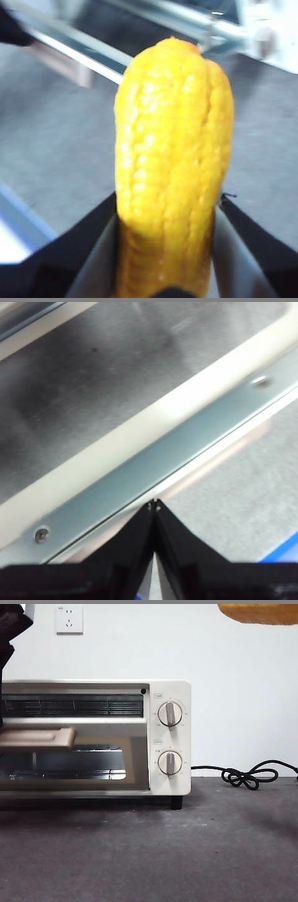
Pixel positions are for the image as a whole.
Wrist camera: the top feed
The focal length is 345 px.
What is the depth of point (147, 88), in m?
0.098
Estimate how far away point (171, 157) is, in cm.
9.8
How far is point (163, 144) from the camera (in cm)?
9.8
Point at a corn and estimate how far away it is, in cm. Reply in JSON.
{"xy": [173, 180], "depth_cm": 10.0}
